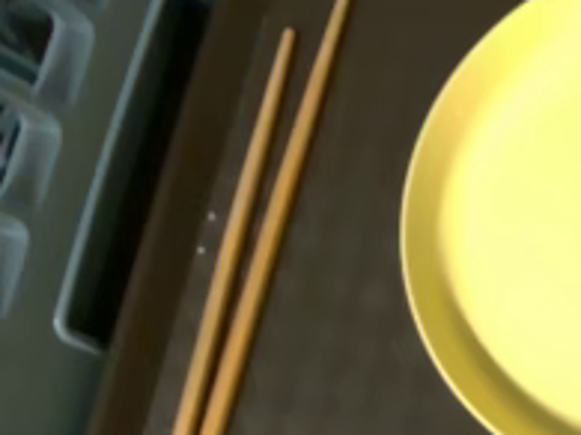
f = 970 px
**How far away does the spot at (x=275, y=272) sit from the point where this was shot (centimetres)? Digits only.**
38

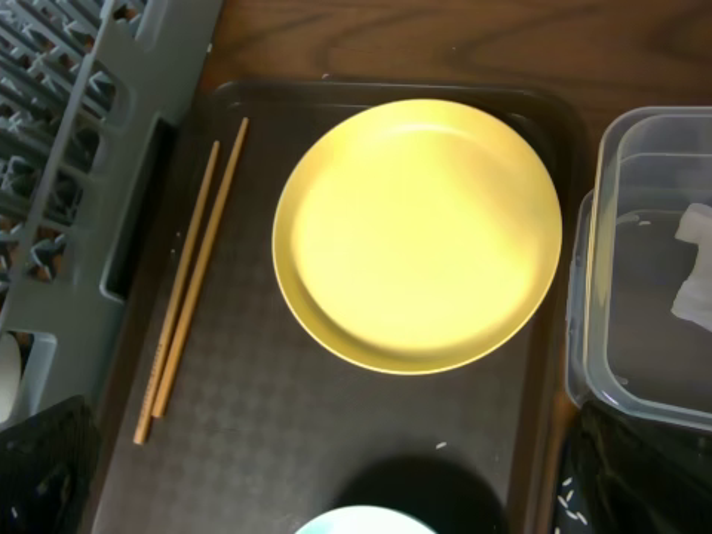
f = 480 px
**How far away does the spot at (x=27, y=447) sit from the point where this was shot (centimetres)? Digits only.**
7

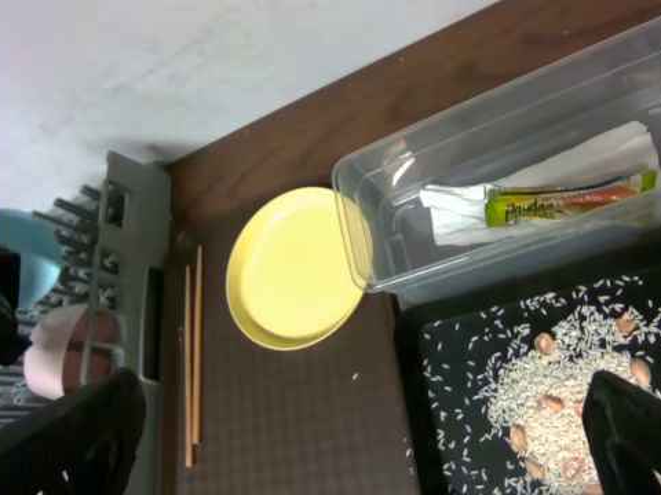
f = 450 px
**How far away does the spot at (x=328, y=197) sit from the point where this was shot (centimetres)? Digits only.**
52

